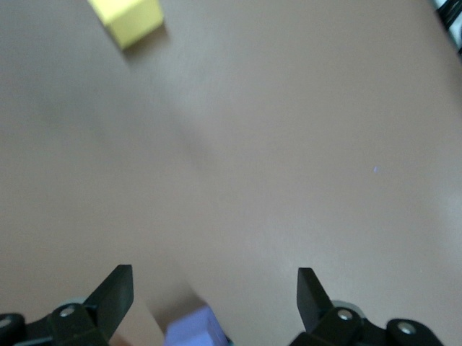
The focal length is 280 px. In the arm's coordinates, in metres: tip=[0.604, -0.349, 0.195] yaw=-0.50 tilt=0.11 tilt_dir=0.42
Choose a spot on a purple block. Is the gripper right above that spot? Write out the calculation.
Purple block: pixel (196, 329)
Spot straight below the gripper: (215, 224)
Offset right in the picture ≈ -0.024 m
Offset up in the picture ≈ -0.113 m
Picture right, in the arm's axes = (cos(yaw), sin(yaw)) = (cos(-0.50), sin(-0.50)) = (0.878, -0.479)
Picture up, in the arm's axes = (-sin(yaw), cos(yaw)) = (0.479, 0.878)
Move = offset right * picture right + offset up * picture up = -0.024 * (0.878, -0.479) + (-0.113) * (0.479, 0.878) = (-0.075, -0.088) m
Target = tip + move = (0.604, -0.349) + (-0.075, -0.088) = (0.529, -0.437) m
Length of the move = sqrt((-0.075)^2 + (-0.088)^2) = 0.116 m
Lined up (within 0.02 m)? 0.116 >= 0.02, so no
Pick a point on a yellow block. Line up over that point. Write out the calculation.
Yellow block: pixel (128, 19)
Spot straight below the gripper: (215, 224)
Offset right in the picture ≈ -0.092 m
Offset up in the picture ≈ 0.240 m
Picture right, in the arm's axes = (cos(yaw), sin(yaw)) = (cos(-0.50), sin(-0.50)) = (0.878, -0.479)
Picture up, in the arm's axes = (-sin(yaw), cos(yaw)) = (0.479, 0.878)
Move = offset right * picture right + offset up * picture up = -0.092 * (0.878, -0.479) + 0.240 * (0.479, 0.878) = (0.034, 0.255) m
Target = tip + move = (0.604, -0.349) + (0.034, 0.255) = (0.638, -0.094) m
Length of the move = sqrt(0.034^2 + 0.255^2) = 0.257 m
Lined up already (within 0.02 m)? 0.257 >= 0.02, so no
